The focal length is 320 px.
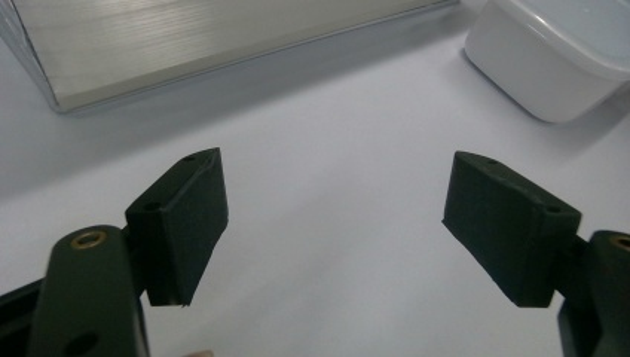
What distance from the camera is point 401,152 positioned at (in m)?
0.225

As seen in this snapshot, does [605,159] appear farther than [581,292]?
Yes

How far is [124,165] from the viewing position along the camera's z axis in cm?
18.1

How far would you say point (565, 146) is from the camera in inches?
10.30

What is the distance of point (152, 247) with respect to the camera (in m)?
0.072

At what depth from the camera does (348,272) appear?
17.1 cm

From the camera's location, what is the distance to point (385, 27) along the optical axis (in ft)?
1.003

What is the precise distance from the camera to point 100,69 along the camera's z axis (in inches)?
7.80

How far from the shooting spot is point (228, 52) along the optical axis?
0.228 meters

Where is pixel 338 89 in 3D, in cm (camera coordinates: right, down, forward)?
(1.9, -6.8, 24.8)

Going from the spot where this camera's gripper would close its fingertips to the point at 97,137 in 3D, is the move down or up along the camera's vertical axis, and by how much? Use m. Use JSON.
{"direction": "up", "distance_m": 0.030}

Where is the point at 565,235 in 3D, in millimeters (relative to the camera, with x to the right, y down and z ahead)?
(58, 13, 73)

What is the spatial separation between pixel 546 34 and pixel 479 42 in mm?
56

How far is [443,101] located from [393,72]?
1.92 inches

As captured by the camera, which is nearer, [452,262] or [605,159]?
[452,262]

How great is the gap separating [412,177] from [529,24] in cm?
15.2

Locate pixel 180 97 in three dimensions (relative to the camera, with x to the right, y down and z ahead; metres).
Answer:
(-0.089, -0.054, 0.216)

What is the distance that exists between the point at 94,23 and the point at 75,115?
0.074 m

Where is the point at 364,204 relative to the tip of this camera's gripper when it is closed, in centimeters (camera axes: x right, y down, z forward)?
(2.1, 1.0, 8.4)

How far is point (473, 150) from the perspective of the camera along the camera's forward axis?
0.785 ft

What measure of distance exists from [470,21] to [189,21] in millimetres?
283

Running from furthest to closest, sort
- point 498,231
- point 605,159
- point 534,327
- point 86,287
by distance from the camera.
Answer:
point 605,159 → point 534,327 → point 498,231 → point 86,287

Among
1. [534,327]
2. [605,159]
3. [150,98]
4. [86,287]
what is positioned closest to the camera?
[86,287]

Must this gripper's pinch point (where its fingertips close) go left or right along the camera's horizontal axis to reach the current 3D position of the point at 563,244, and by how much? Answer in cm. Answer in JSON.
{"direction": "right", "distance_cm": 4.7}

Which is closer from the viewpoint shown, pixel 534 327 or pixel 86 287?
pixel 86 287

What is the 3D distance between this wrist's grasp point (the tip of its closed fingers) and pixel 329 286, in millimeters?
72

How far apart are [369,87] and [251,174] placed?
0.412 feet
